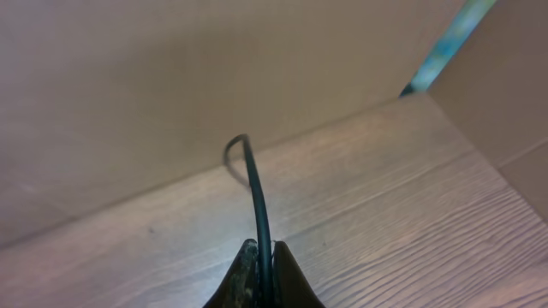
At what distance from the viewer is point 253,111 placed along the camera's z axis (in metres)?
0.434

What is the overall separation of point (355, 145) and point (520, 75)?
27.9 centimetres

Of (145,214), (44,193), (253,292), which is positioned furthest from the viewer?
(145,214)

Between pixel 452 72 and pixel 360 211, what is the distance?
0.341 metres

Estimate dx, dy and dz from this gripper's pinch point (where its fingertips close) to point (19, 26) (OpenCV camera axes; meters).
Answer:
(-0.198, -0.134, 0.122)

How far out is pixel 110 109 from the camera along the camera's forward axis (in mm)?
318

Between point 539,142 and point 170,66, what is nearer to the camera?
point 170,66

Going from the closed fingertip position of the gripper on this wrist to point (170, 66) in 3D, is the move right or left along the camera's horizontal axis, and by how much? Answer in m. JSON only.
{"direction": "left", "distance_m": 0.110}

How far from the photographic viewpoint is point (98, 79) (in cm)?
28.0

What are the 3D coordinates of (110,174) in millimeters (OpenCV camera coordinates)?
(-239, 32, 409)

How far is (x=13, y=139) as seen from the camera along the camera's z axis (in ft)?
0.966

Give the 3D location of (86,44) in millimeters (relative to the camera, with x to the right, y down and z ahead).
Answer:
(-167, -98, 248)

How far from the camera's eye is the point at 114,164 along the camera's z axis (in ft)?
1.303

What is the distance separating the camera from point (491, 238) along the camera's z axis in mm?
466

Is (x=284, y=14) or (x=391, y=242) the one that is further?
(x=391, y=242)

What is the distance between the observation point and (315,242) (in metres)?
0.456

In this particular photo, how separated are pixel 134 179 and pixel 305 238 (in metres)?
0.294

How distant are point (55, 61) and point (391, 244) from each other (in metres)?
0.504

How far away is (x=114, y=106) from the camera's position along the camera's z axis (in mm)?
316

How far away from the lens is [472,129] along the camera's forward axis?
21.67 inches

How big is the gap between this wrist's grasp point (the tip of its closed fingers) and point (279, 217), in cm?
38.7

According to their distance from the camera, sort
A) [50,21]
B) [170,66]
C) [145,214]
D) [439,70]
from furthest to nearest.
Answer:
[439,70]
[145,214]
[170,66]
[50,21]

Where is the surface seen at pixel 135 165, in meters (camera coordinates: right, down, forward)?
(-0.205, 0.019, 0.418)

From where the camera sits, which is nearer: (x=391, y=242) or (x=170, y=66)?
(x=170, y=66)

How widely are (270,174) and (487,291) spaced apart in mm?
391

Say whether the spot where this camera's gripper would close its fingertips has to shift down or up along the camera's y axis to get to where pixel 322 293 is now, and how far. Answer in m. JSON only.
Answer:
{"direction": "down", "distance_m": 0.178}

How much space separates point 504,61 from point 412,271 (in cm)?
37.8
